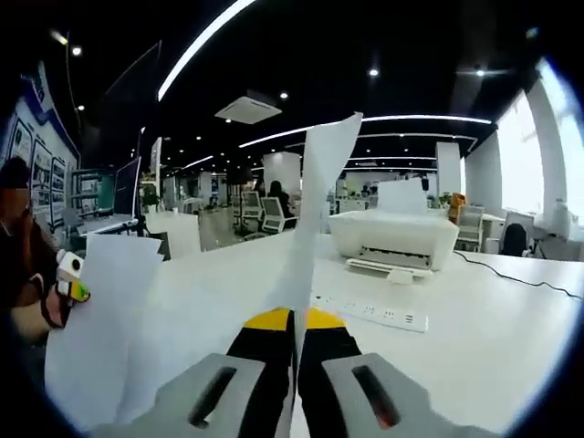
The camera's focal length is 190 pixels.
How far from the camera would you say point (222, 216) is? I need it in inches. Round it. I'd estimate 193 inches.
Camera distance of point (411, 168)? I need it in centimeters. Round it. Around 497 centimeters.
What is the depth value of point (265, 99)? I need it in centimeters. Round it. About 276 centimeters.
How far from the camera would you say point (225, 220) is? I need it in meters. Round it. About 4.90 meters from the camera.
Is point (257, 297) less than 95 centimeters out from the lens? yes
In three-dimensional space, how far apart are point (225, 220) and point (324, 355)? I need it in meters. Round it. The distance is about 5.16 meters.
